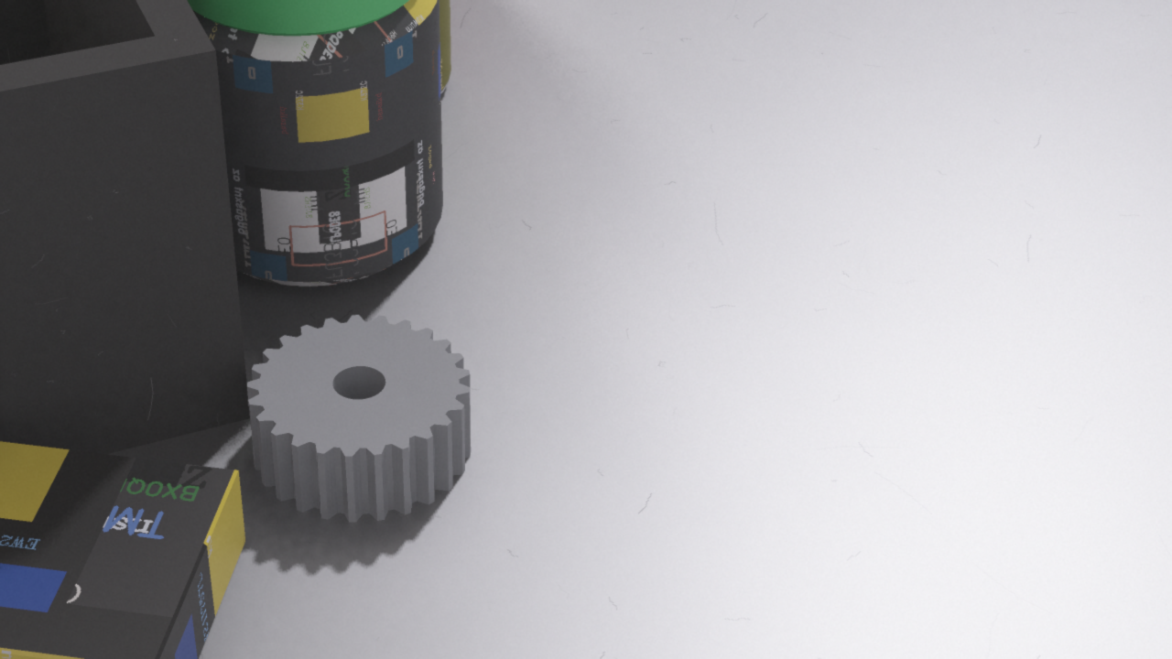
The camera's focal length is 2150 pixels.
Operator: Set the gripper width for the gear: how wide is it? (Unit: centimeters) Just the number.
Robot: 5.9
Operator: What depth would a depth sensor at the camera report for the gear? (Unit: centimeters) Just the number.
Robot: 57.3
